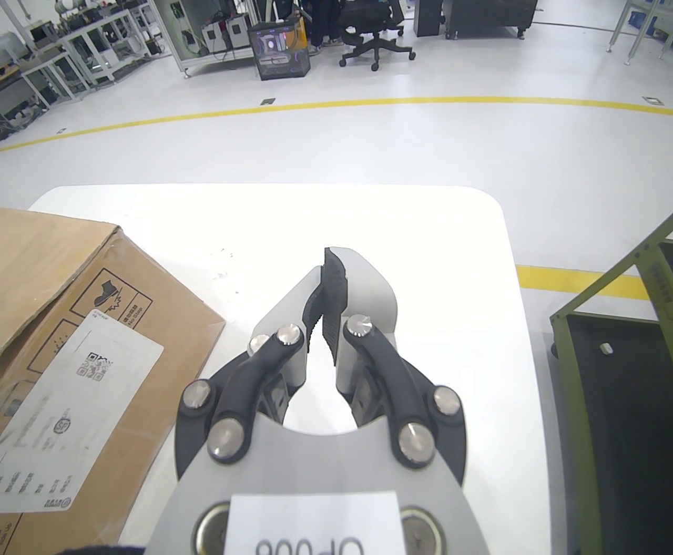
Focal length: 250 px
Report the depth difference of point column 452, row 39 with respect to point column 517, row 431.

About 218 centimeters

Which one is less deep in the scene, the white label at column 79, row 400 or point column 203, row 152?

The white label at column 79, row 400

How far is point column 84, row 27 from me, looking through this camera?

About 313 centimeters

